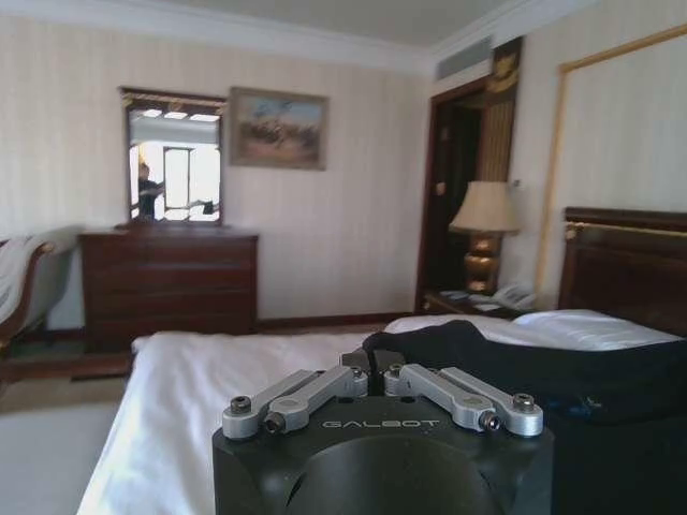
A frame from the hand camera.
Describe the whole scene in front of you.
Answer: You are looking over a gripper at a bed with white bedding and a dark piece of fabric on it. A lamp and a telephone stand on the bedside table to the right, near a dark doorway. Against the far wall is a wooden dresser with a mirror above it and a framed picture beside the mirror.
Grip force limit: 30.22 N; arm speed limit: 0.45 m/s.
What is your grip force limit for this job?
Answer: 30.22 N
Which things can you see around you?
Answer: I can see a bed with white bedding, a dark piece of fabric, a lamp, a phone, a wooden dresser, a mirror, a framed picture and part of a seat.
Tell me which of the point at x=384, y=25 and the point at x=636, y=287 is more distant from the lens. Answer in JSON.
Answer: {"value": "point at x=384, y=25"}
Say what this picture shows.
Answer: It shows a bedroom seen from above a gripper, with dark cloth lying on a white bed and wooden furniture along the walls.
For the bed at x=183, y=397 and the point at x=522, y=218, whose distance to the camera is larger? Answer in JSON.
Answer: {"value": "point at x=522, y=218"}
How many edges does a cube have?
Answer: A cube has twelve edges.
